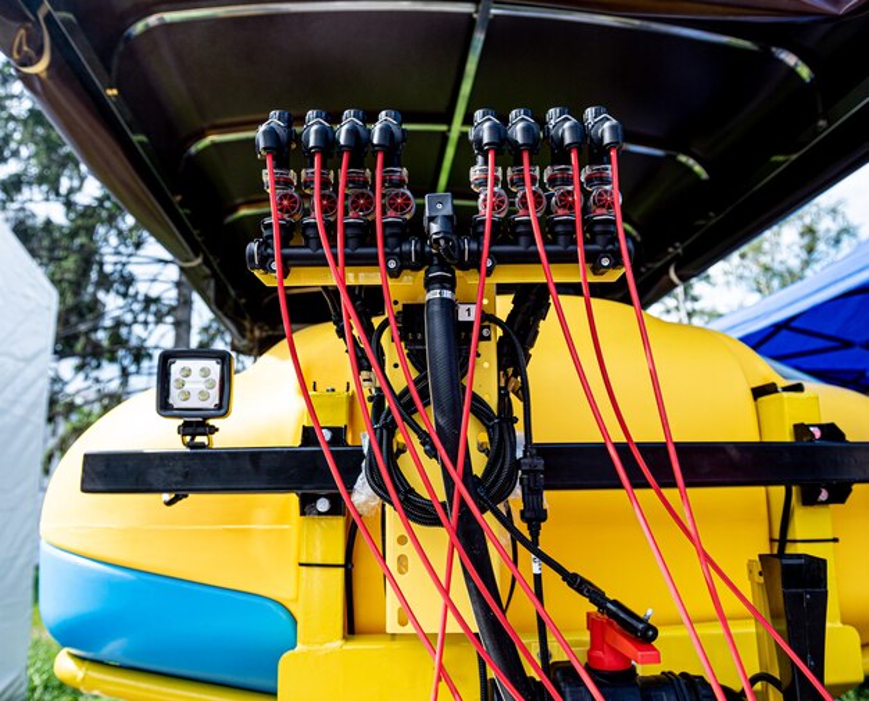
The distance between the lens and the black hose bundle is 112.8cm.
As the crow flies, the red hose at [465, 403] to the black plastic fitting at [442, 225] is 22.0cm.
The hose connector at [276, 138] is at a depth of 108.0cm.
Between the work light lens at [195, 383] and the black hose bundle at [489, 476], the distance is 43.2cm.
The distance from the camera to the work light lens at [195, 383] is 122.5cm.
The image puts the black plastic fitting at [442, 225] at a depth of 107.3cm.
Comparing how far the point at [764, 510] and the red hose at [465, 403] are from the camera, the farther is the point at [764, 510].
